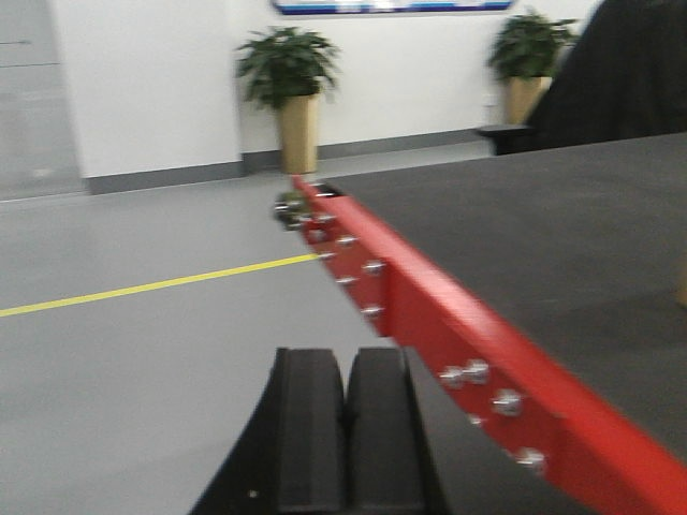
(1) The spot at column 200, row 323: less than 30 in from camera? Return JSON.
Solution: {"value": false}
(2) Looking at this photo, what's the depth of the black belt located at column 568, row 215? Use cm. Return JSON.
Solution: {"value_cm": 71.1}
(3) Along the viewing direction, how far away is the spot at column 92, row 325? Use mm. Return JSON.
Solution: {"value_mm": 1907}
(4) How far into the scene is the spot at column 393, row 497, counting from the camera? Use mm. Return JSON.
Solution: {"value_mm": 83}
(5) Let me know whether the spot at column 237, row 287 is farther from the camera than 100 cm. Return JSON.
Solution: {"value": true}
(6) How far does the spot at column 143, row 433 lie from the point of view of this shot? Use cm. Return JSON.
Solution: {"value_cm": 139.1}
